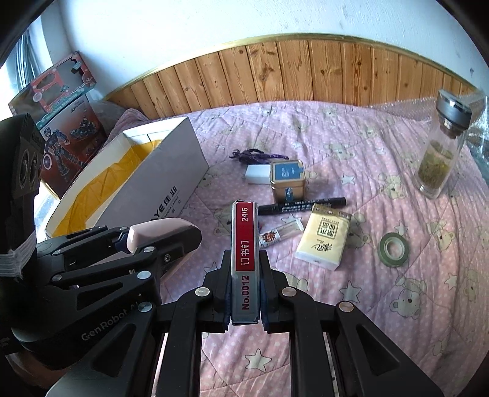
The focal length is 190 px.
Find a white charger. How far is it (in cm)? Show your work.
Location: (258, 174)
Opposite edges: (257, 164), (257, 184)
Span in pixels = 184 - 164 = 20 px
Physical span ~ 3.5 cm
Distance from the camera = focal length * physical span / span in pixels = 190 * 3.5 / 20 = 33.2 cm
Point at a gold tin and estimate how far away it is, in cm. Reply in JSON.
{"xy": [287, 180], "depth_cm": 24.5}
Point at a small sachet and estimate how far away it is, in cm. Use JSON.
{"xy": [280, 234], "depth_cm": 24.3}
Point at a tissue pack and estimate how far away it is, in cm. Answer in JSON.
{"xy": [324, 237], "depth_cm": 20.5}
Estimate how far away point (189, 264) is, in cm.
25.0
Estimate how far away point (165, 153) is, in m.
0.267
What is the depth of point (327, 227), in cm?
21.2
